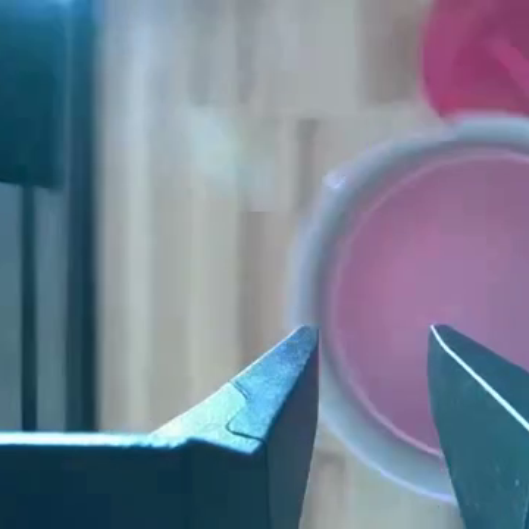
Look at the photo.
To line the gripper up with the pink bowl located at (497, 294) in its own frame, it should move 7.7 cm right and 4.0 cm down.
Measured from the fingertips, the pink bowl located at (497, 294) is 15.5 cm away.
